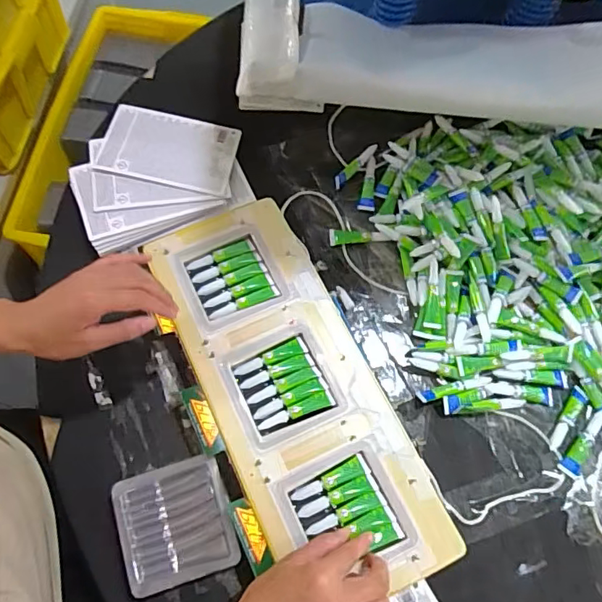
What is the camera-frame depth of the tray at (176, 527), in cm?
47.7
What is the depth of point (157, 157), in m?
0.645
